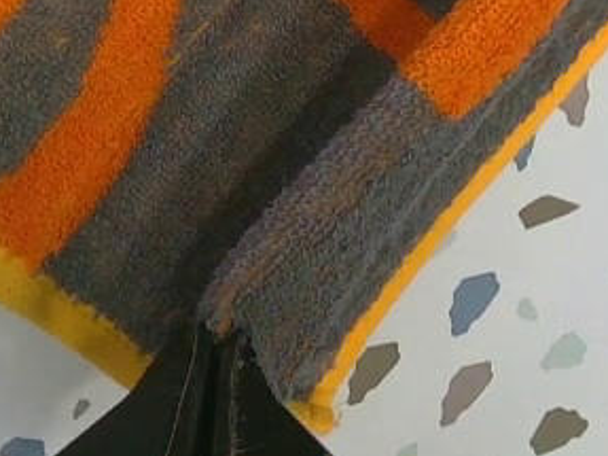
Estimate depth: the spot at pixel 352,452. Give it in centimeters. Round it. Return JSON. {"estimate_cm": 22}
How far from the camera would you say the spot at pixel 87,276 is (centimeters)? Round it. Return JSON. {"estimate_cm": 17}
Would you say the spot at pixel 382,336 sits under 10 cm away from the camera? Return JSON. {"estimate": false}
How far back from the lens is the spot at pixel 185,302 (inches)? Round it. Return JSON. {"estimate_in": 7}
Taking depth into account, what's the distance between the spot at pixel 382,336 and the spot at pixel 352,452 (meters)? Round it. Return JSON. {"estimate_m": 0.03}
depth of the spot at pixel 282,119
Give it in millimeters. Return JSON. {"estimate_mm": 171}
